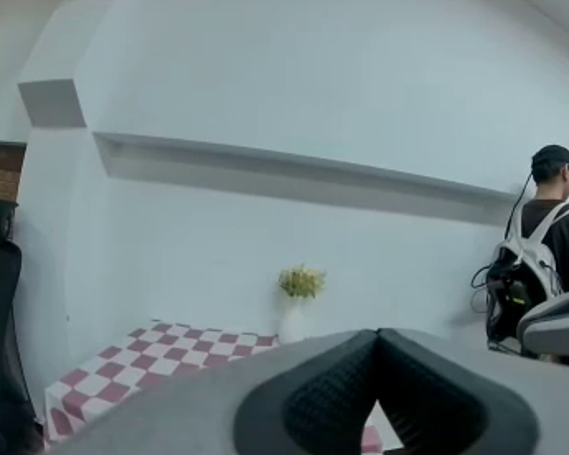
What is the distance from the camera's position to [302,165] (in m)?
1.069

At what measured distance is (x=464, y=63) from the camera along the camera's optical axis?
0.866 meters

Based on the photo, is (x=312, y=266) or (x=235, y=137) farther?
(x=312, y=266)

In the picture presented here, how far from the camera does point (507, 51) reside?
2.794ft

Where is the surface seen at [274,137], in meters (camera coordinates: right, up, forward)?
(-0.047, 0.330, 0.919)

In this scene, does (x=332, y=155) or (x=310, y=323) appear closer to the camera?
(x=332, y=155)

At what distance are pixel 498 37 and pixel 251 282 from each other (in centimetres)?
192.1

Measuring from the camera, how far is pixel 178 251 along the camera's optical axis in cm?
110.4

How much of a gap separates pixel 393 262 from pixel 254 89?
36.79 inches

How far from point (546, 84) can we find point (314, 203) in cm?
166.6

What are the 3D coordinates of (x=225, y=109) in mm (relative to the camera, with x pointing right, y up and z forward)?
(-245, 439, 937)

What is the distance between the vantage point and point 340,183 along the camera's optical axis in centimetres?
106.1

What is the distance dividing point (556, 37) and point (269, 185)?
7.924 feet

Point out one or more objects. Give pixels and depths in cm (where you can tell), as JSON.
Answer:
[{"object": "backpack", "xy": [517, 282]}, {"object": "table", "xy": [164, 353], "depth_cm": 83.0}]

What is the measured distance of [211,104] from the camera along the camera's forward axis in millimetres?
942

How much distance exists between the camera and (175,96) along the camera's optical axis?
95.5 centimetres

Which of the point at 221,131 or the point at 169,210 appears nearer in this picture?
the point at 221,131

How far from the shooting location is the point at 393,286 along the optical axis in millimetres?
1034
